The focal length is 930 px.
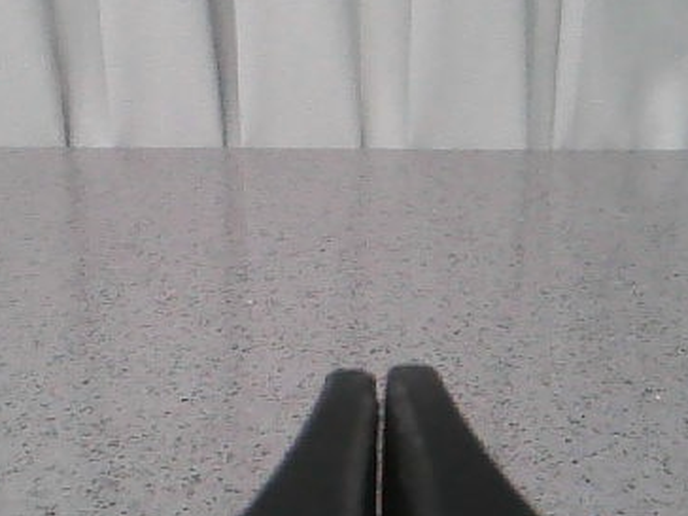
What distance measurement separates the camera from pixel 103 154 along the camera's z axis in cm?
78.3

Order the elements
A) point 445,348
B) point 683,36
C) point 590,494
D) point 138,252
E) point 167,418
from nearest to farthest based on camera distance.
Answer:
point 590,494 → point 167,418 → point 445,348 → point 138,252 → point 683,36

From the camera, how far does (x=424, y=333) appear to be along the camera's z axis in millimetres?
462

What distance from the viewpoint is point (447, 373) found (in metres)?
0.425

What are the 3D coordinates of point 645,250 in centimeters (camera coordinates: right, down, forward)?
(18.2, -0.5, 56.1)

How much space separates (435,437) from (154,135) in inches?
28.93

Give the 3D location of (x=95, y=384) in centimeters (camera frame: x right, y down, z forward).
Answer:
(-11.0, 5.6, 42.3)

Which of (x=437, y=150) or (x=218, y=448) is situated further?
(x=437, y=150)

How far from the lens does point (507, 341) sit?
17.85 inches

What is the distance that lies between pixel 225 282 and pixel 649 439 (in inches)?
9.87

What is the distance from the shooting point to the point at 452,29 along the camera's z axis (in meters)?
0.741

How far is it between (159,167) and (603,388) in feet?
1.448

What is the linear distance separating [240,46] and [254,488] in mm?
490

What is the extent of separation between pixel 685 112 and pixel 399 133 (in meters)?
0.240

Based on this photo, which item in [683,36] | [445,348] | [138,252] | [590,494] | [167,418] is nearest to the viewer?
[590,494]

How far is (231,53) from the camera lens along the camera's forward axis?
2.534 ft

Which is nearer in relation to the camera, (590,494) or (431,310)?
(590,494)

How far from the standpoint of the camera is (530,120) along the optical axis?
771 mm

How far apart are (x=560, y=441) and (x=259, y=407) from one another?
125mm

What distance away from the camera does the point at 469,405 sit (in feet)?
1.311

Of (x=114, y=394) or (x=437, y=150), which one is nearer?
(x=114, y=394)

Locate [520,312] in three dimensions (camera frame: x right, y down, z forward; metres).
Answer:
(0.091, 0.028, 0.481)

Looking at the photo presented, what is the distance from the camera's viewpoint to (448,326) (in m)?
0.468
